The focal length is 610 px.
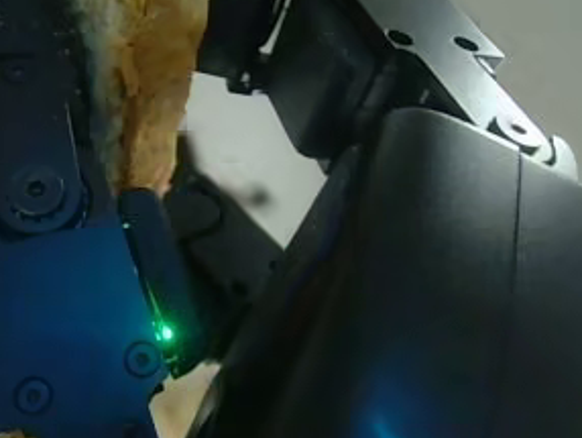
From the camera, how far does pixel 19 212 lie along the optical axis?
0.227 feet

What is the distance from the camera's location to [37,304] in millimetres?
68

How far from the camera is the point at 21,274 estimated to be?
69 millimetres

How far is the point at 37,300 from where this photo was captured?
0.07m

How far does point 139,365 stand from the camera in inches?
2.71
